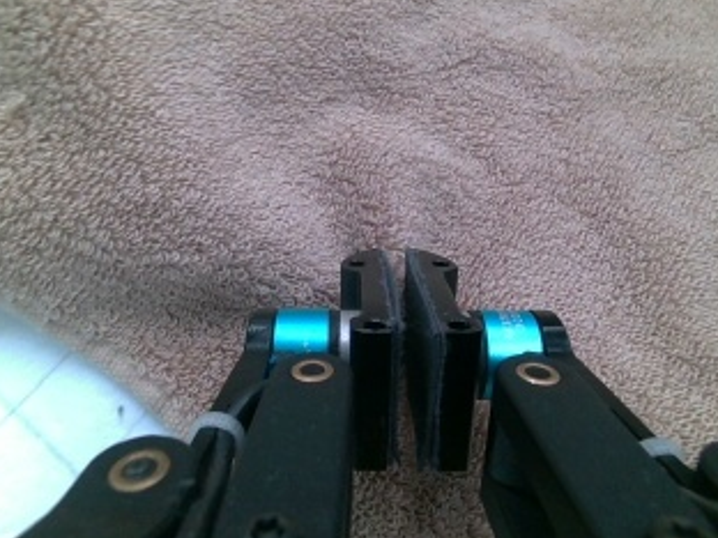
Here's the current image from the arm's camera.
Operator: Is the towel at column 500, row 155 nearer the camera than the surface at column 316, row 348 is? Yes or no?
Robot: No.
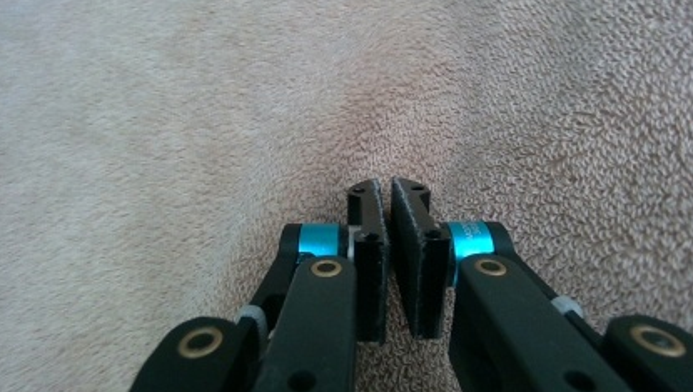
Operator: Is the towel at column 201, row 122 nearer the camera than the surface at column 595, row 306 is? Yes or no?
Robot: No.
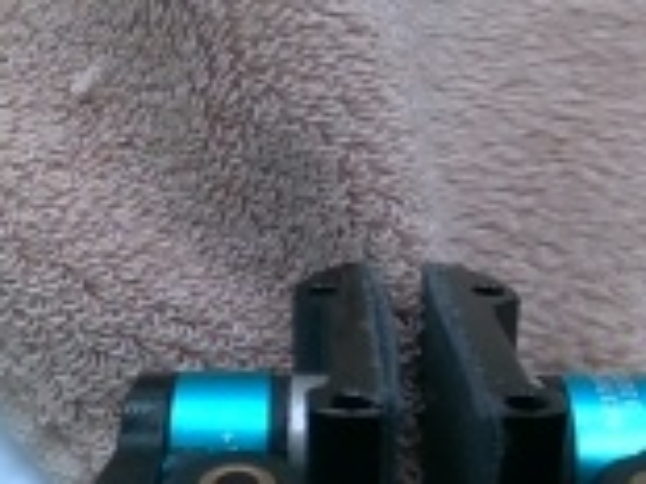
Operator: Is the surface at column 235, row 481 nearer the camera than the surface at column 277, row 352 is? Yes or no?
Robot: Yes.
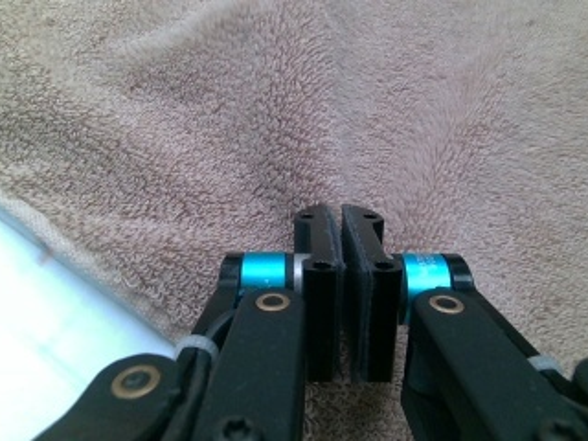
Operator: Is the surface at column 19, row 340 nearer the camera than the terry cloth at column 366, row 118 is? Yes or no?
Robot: Yes.
